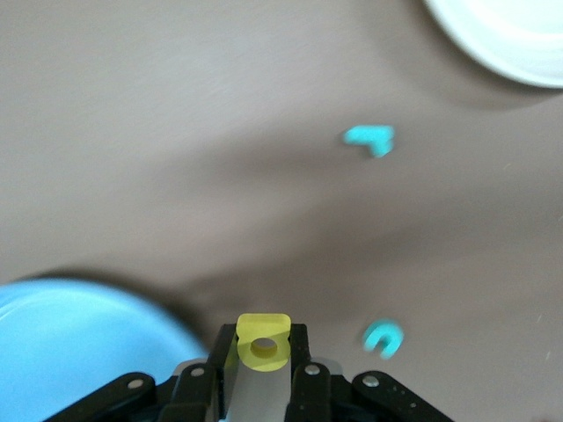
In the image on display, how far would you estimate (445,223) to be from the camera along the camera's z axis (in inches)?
9.03

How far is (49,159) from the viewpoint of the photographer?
0.20 meters

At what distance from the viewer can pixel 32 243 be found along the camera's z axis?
0.21m

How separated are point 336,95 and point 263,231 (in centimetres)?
9.5

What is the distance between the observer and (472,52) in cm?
18.6

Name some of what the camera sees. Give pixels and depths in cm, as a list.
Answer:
- blue plate (79, 343): 22.3 cm

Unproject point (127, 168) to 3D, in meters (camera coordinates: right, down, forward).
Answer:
(-0.094, -0.028, 0.205)

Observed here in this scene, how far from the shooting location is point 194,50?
0.19 m

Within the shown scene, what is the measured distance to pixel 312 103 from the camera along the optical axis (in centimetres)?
20.3

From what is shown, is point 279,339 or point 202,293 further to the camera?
point 202,293

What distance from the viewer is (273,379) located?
0.25m

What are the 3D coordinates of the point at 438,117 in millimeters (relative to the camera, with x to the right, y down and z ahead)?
(96, -61, 210)

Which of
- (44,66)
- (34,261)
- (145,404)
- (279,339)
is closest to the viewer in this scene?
(145,404)

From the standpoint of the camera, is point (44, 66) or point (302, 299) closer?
point (44, 66)

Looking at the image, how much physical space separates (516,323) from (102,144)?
0.31 meters

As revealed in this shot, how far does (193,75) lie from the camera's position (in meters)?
0.19

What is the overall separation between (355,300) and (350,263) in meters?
0.03

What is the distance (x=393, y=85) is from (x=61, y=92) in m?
0.19
